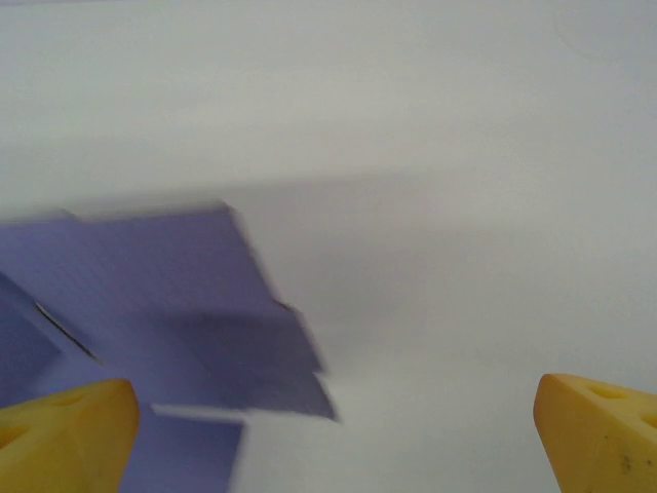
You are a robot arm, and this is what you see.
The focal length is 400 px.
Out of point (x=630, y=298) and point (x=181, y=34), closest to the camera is point (x=630, y=298).
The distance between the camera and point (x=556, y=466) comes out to 3.5 inches.
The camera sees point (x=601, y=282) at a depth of 10.5 inches.
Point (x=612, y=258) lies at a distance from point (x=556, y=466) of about 9.5 inches.
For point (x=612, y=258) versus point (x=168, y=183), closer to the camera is point (x=612, y=258).
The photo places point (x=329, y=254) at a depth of 11.2 inches.
